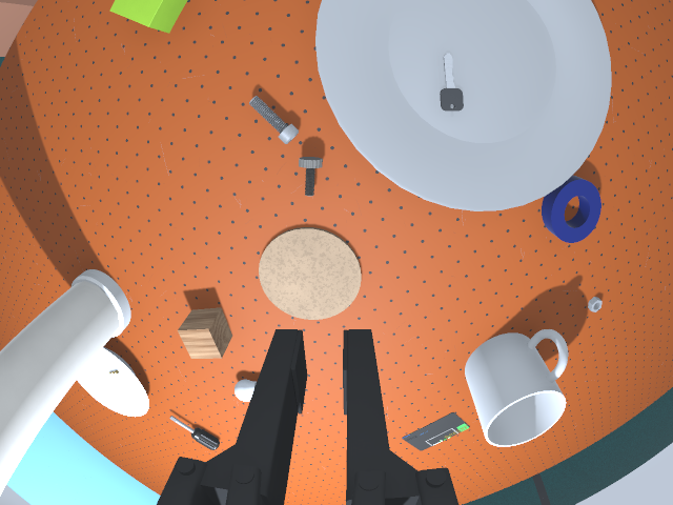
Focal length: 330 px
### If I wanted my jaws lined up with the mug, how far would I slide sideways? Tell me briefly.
Maybe 0.172 m to the right.

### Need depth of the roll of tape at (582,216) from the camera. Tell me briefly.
0.264 m, roughly.

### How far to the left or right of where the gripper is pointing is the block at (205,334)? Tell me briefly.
It's 0.130 m to the left.

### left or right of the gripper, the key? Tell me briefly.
Right.

